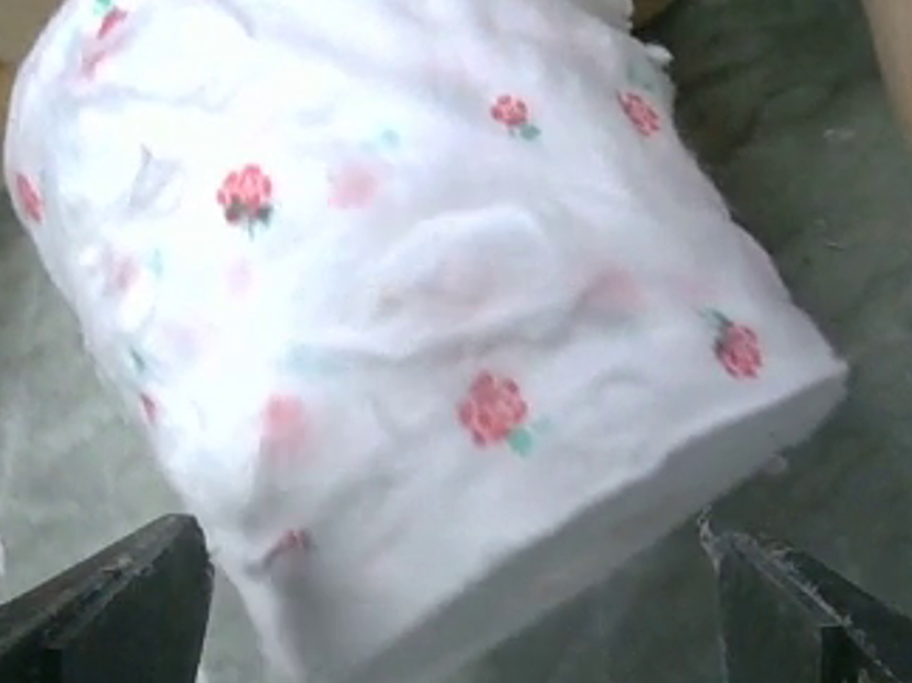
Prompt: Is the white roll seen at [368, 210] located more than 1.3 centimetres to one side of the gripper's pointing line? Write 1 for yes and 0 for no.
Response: 1

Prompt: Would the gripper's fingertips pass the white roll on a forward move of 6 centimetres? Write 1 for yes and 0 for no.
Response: 1

